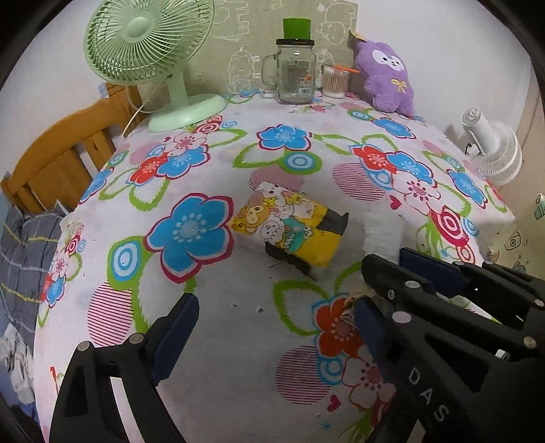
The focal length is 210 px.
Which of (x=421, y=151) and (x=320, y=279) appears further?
(x=421, y=151)

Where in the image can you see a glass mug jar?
(295, 73)

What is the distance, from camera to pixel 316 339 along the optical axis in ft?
0.384

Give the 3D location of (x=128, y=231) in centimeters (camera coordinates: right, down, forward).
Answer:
(-14.5, -0.6, 17.2)

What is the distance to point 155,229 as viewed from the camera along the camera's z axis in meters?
0.173

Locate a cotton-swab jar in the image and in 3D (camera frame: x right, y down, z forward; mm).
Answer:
(336, 80), at (139, -358, 363)

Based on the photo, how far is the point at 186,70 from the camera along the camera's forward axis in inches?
13.89

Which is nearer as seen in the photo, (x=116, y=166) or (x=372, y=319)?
(x=372, y=319)

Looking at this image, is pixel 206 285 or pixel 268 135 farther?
pixel 268 135

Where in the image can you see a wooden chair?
(65, 153)

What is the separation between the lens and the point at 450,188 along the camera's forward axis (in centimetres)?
20.1

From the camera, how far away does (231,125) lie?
29.8 cm

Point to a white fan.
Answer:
(494, 147)

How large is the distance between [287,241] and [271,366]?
0.079 m

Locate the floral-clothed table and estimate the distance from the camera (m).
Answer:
(238, 341), 0.118 m

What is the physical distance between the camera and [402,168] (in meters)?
0.220

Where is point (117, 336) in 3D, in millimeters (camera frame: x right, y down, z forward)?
(-121, 75, 113)

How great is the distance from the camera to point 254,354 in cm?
11.2

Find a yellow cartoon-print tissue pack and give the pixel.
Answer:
(290, 227)

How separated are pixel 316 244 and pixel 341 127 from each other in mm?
246

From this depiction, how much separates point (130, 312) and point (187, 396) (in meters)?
0.077

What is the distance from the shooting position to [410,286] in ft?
0.242

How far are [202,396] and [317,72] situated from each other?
617 millimetres
